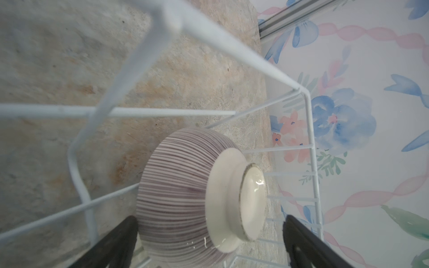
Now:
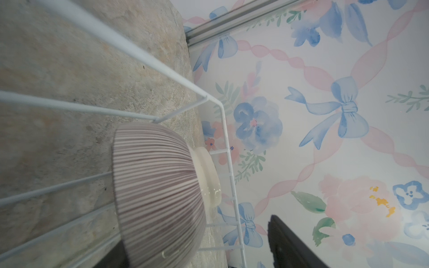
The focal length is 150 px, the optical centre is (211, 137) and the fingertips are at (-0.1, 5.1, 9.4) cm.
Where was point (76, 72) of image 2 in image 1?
[190, 82]
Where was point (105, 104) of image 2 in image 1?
[205, 105]
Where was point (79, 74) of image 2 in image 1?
[192, 83]
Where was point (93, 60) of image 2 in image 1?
[199, 71]
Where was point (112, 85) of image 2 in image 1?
[209, 89]
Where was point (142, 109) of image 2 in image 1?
[226, 107]
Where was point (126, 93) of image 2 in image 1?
[217, 94]
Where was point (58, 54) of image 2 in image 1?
[182, 70]
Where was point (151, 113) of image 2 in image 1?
[232, 111]
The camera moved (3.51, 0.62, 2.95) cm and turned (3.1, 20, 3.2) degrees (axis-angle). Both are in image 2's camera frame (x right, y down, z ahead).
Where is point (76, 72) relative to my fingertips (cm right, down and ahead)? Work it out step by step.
In image 1: (190, 82)
Lens distortion: small
Without the rotation = (190, 82) rotated by (-3.1, -20, -3.2) degrees = (129, 88)
Shift in x = 129 - 76 = 53 px
Pixels from centre = 129 - 211 = -82 px
Depth = (focal length * move right - pixels from centre * move ahead) / shift = (150 * 3.51 - (-82) * 2.95) / 53 = (526.5 - (-241.9)) / 53 = 768.4 / 53 = 14.5 cm
Right of the camera: about -13.1 cm
Down from the camera: about -5.9 cm
From the fingertips = (right, down, depth) - fingertips = (-13.1, -5.9, 14.5) - (-0.1, 5.1, 9.4) = (-13.0, -11.0, 5.1) cm
Would the fingertips close on that exact spot? no
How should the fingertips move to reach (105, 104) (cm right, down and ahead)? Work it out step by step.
In image 1: (205, 105)
Lens distortion: small
Without the rotation = (205, 105) rotated by (-3.1, -20, -3.2) degrees = (148, 113)
Shift in x = 148 - 105 = 43 px
Pixels from centre = 148 - 211 = -63 px
Depth = (focal length * move right - pixels from centre * move ahead) / shift = (150 * 3.51 - (-63) * 2.95) / 43 = (526.5 - (-185.85)) / 43 = 712.35 / 43 = 16.6 cm
Right of the camera: about -11.7 cm
Down from the camera: about -3.5 cm
From the fingertips = (right, down, depth) - fingertips = (-11.7, -3.5, 16.6) - (-0.1, 5.1, 9.4) = (-11.6, -8.6, 7.2) cm
Would the fingertips close on that exact spot? no
